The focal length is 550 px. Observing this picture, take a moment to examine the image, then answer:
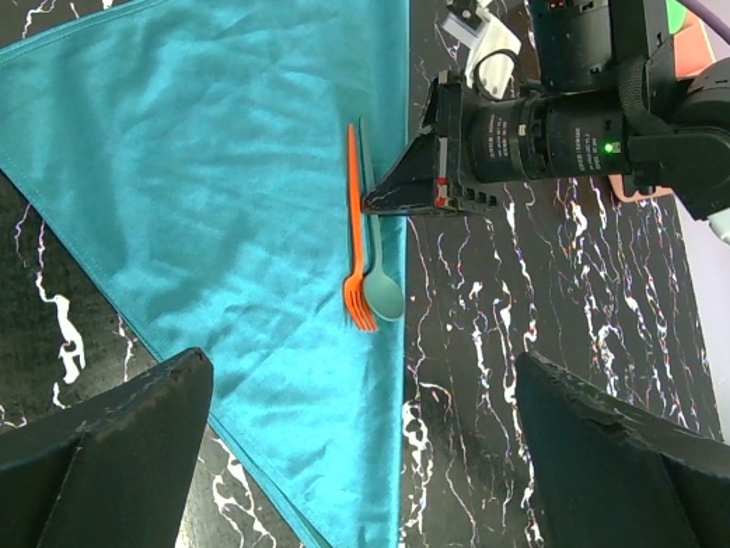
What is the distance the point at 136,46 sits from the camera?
0.378m

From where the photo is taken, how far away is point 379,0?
515 mm

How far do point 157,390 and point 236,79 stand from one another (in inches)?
14.12

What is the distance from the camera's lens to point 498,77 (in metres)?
0.425

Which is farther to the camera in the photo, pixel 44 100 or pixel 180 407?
pixel 44 100

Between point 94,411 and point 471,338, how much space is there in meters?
0.449

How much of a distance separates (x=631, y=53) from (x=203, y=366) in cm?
29.4

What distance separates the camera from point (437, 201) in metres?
0.392

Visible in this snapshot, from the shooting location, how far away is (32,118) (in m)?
0.335

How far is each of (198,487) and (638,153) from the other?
341 mm

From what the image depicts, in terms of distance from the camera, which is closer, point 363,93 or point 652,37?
point 652,37

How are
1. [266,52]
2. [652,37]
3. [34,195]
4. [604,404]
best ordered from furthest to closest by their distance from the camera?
1. [266,52]
2. [34,195]
3. [652,37]
4. [604,404]

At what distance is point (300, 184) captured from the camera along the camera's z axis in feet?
1.429

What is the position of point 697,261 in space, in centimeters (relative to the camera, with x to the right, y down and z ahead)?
(50.7, -1.9, 82.0)

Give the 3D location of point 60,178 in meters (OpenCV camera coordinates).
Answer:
(-0.187, -0.059, 0.338)

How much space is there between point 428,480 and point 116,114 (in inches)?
14.54

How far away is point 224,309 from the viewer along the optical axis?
383 mm

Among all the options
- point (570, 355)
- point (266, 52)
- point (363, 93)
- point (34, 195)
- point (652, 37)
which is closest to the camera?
point (652, 37)

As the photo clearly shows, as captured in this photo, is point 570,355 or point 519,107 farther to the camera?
point 570,355

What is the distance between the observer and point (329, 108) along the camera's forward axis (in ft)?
1.524

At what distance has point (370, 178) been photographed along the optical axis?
0.475 meters

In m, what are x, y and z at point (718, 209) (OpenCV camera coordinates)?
(0.201, -0.037, 0.306)

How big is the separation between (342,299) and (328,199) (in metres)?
0.082
